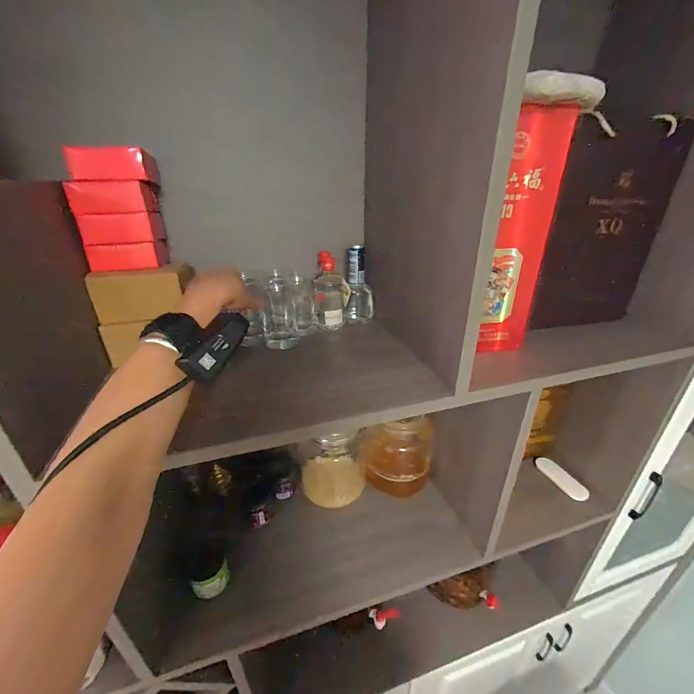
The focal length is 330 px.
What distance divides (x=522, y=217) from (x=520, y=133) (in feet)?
0.30

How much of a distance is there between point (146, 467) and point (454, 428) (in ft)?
1.96

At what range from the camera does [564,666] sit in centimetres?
115.2

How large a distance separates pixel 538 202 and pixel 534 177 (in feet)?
0.10

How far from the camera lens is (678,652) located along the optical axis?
1.10 metres

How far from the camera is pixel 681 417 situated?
1.804ft

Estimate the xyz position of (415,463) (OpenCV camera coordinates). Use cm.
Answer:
(13.7, 23.4, 65.8)

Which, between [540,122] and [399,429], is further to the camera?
[399,429]

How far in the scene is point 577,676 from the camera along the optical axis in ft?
3.70

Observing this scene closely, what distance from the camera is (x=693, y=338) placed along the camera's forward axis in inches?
19.31

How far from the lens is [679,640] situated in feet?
3.60

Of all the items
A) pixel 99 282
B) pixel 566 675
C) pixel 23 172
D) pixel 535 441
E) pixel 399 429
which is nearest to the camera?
pixel 23 172

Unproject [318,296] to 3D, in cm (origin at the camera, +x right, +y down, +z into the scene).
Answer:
(-4.7, -8.4, 54.2)

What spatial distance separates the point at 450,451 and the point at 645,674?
1.14m

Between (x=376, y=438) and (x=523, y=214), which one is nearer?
(x=523, y=214)

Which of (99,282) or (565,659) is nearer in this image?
(99,282)

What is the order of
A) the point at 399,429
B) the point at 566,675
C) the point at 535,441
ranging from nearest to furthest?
1. the point at 399,429
2. the point at 535,441
3. the point at 566,675

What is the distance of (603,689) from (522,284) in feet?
4.90

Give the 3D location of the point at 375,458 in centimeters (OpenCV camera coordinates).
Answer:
(5.9, 22.9, 67.9)

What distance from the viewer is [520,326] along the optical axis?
472mm

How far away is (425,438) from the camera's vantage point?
2.135ft

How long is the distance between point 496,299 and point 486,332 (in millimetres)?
52

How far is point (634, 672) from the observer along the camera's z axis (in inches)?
41.25
